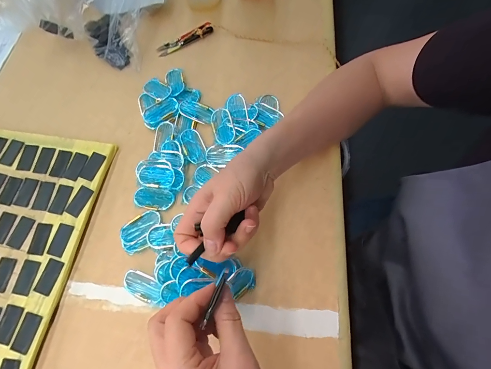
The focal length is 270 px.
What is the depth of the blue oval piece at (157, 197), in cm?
38.0
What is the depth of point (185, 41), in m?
0.465
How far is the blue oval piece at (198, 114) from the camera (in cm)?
42.0
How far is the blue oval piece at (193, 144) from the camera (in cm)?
40.1
